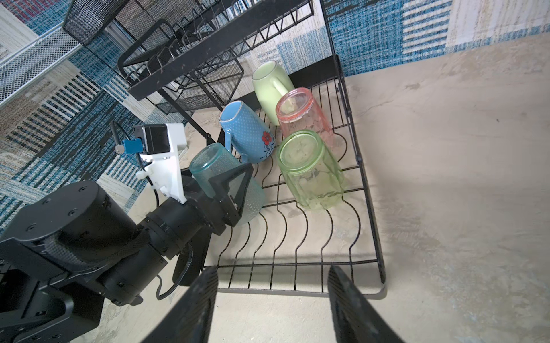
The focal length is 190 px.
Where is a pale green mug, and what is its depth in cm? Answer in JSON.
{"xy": [268, 85], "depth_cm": 37.4}
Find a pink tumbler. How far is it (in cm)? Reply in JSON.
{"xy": [300, 116], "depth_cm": 29.4}
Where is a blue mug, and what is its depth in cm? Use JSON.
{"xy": [247, 133], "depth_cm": 36.2}
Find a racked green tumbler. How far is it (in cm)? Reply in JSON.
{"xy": [310, 172], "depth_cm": 23.8}
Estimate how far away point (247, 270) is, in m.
0.317
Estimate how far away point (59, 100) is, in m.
0.550
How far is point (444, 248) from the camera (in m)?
0.221
